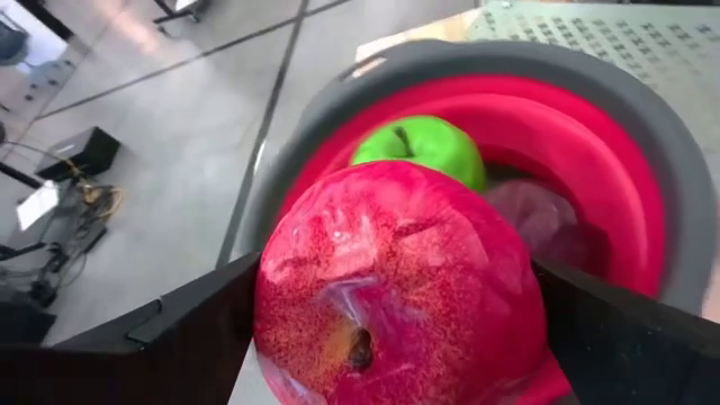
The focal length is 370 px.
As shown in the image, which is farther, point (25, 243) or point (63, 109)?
point (63, 109)

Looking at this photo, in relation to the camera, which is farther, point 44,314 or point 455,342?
point 44,314

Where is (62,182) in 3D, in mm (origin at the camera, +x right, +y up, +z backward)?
(-2273, 174, -2720)

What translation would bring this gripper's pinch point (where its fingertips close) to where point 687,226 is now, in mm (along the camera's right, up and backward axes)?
(94, 12, -6)

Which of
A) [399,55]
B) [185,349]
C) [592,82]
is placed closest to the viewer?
[185,349]

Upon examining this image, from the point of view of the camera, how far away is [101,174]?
2.764 m

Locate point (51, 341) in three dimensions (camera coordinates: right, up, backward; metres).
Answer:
(-1.727, -0.750, -1.993)

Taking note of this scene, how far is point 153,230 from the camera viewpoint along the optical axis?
7.005 feet

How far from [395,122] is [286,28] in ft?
9.466

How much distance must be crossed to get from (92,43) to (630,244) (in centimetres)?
578.9

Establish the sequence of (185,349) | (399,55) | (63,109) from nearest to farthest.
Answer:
(185,349), (399,55), (63,109)

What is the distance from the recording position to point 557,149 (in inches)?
7.39

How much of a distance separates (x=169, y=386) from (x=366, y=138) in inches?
7.37

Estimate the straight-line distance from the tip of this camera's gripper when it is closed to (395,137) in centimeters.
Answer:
10.7

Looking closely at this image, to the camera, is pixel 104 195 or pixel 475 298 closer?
pixel 475 298

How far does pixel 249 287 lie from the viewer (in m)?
0.093

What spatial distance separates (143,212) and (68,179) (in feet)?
3.207

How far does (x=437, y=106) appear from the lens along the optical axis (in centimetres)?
21.8

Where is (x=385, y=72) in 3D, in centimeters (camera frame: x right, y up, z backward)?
(1.4, 8.2, -22.4)

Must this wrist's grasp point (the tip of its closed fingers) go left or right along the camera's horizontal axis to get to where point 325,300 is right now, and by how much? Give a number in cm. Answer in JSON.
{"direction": "left", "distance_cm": 1.8}

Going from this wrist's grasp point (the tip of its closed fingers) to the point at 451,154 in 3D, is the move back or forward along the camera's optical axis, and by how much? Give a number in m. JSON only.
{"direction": "forward", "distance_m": 0.071}

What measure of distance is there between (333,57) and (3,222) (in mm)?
2719

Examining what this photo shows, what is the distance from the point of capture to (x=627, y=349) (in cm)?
7.1

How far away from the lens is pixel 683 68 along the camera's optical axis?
0.229m

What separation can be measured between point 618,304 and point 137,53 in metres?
4.587

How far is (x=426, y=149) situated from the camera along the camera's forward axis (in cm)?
18.7

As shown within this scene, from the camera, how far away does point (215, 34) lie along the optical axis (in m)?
3.189
